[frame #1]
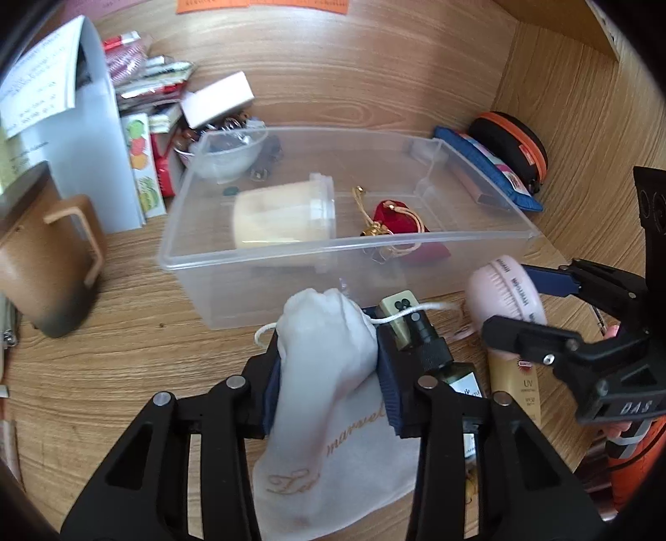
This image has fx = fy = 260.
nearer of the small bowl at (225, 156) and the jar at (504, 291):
the jar
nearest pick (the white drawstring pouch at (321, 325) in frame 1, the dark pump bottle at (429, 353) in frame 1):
the white drawstring pouch
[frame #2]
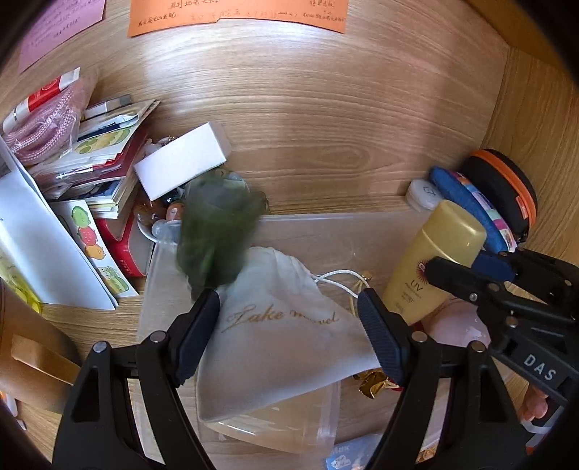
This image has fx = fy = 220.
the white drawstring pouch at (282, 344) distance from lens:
8.6 cm
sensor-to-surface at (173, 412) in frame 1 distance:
5.8 cm
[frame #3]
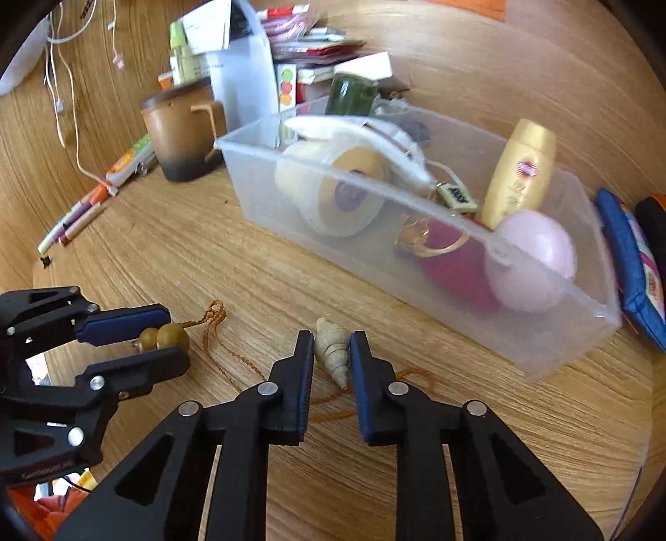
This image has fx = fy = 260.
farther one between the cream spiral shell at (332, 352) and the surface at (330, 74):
the surface at (330, 74)
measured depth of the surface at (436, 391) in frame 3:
12.2 cm
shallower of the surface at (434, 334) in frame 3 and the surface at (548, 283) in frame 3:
the surface at (548, 283) in frame 3
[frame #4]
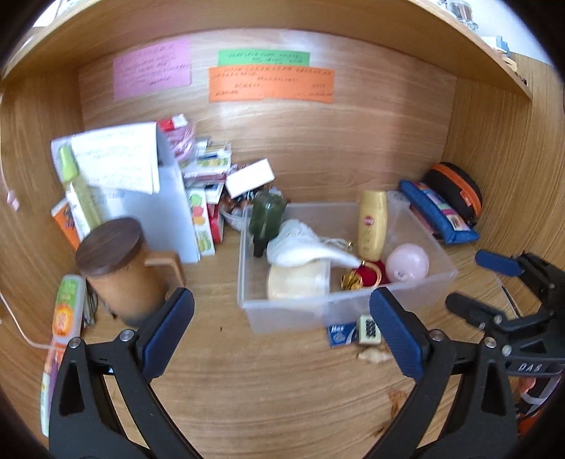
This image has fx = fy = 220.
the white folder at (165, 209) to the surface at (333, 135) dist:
31.0 cm
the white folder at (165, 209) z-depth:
26.2 cm
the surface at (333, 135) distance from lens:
36.9 cm
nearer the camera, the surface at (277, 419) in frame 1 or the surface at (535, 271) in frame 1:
the surface at (277, 419) in frame 1
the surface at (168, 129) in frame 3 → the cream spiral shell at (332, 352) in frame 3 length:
26.9 cm
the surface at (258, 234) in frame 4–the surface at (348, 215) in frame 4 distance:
14.4 cm
